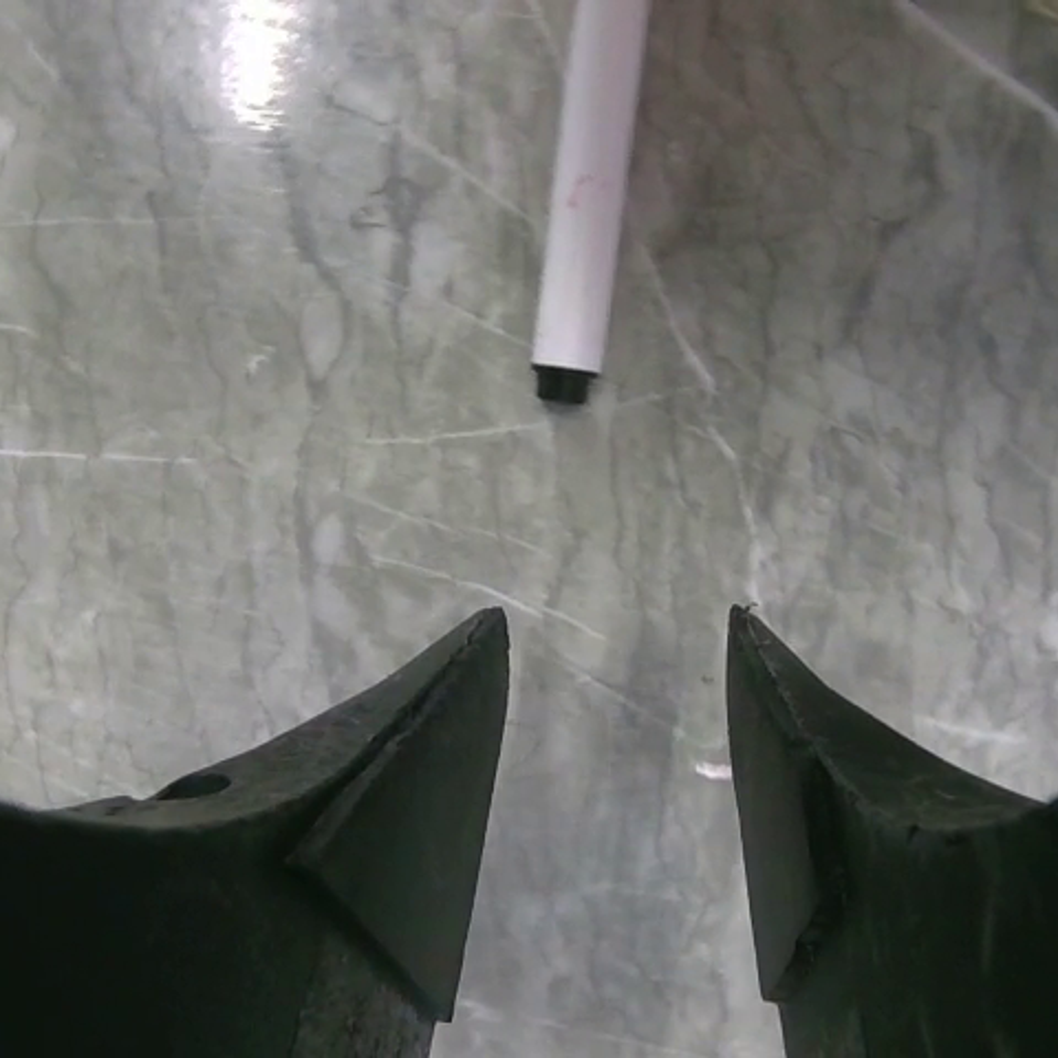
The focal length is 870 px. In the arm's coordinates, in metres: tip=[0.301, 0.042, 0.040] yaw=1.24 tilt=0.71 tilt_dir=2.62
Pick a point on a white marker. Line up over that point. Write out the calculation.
White marker: pixel (594, 137)
Spot straight below the gripper: (593, 587)
Error right in the image ≈ 0.001 m
Error up in the image ≈ 0.087 m
Image right, in the arm's axes = (cos(yaw), sin(yaw)) = (cos(1.24), sin(1.24)) = (0.325, 0.946)
Image up, in the arm's axes = (-sin(yaw), cos(yaw)) = (-0.946, 0.325)
Move = error right · image right + error up · image up = 0.001 · (0.325, 0.946) + 0.087 · (-0.946, 0.325) = (-0.082, 0.029) m
Target = tip + move = (0.301, 0.042) + (-0.082, 0.029) = (0.219, 0.071) m
Distance to move = √((-0.082)² + 0.029²) = 0.087 m
Lined up before the move (within 0.02 m)? 0.087 ≥ 0.02, so no
